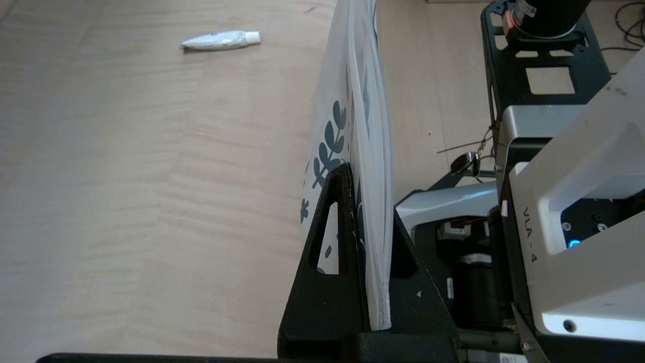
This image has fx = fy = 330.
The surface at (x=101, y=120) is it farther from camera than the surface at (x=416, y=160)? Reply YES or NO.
NO

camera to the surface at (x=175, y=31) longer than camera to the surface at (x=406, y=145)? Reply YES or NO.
NO

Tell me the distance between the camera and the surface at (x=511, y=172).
42 cm

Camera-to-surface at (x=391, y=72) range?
127 cm

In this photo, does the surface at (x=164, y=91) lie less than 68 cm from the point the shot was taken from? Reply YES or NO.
YES

